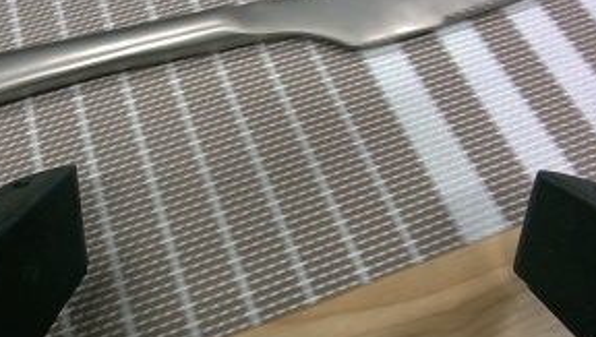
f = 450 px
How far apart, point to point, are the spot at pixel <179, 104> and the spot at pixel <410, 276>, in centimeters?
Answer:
7.1 centimetres.
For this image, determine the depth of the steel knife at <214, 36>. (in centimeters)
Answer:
12.0 centimetres.
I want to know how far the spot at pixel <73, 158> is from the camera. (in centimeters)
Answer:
10.9 centimetres.
